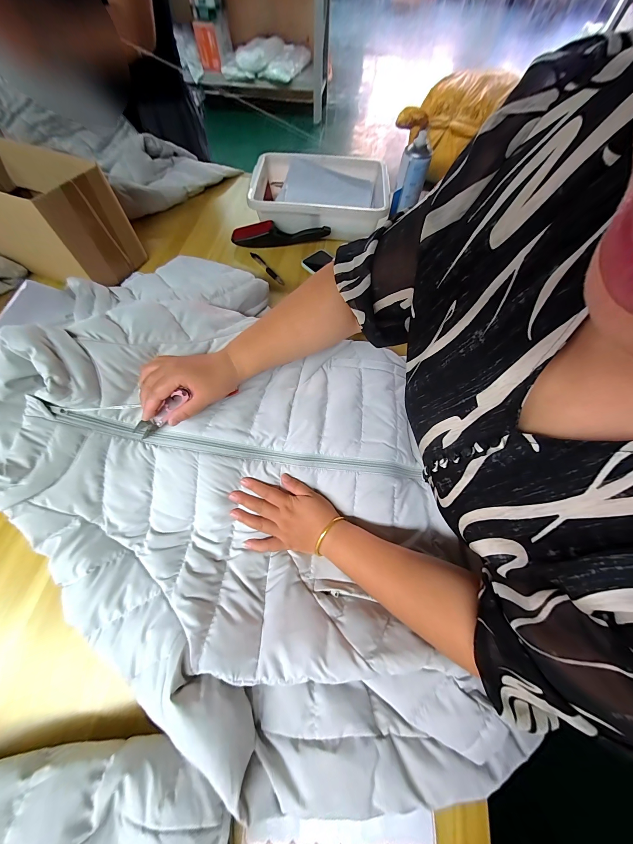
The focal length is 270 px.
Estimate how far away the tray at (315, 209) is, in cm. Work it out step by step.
Edge pixels: (247, 194), (390, 202)
Actual span ≈ 37.2 cm
Span in the image = √((390 − 247)² + (202 − 194)²) = 143 px
Distance from the camera = focal length × actual span ÷ span in the image = 270 × 37.2 ÷ 143 = 70.2 cm
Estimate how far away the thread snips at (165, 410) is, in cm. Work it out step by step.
Edge pixels: (137, 435), (189, 391)
Actual span ≈ 8.8 cm
Span in the image = √((189 − 137)² + (435 − 391)²) = 68 px
Distance from the camera = focal length × actual span ÷ span in the image = 270 × 8.8 ÷ 68 = 34.9 cm
